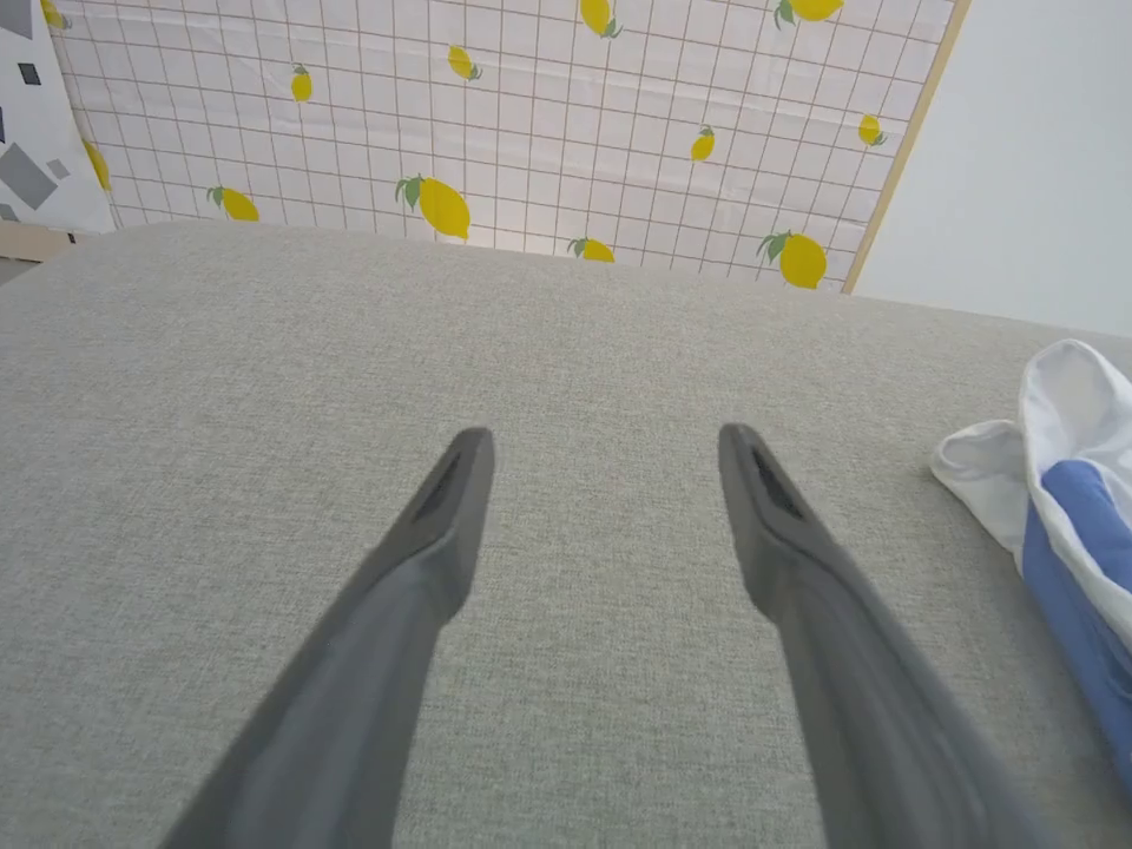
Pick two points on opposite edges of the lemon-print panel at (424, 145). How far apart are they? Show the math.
Real size ≈ 128.5 cm
Endpoints: (93, 145), (909, 145)
Size in pixels = 909 - 93 = 816 px
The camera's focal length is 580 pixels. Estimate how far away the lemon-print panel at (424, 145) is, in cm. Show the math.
Distance = focal length * real size / size in pixels = 580 * 128.5 / 816 = 91.3 cm
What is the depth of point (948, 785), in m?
0.051
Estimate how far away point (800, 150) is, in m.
0.859
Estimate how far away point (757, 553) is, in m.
0.086
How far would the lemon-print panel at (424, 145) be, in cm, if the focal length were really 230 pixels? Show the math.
Distance = focal length * real size / size in pixels = 230 * 128.5 / 816 = 36.2 cm
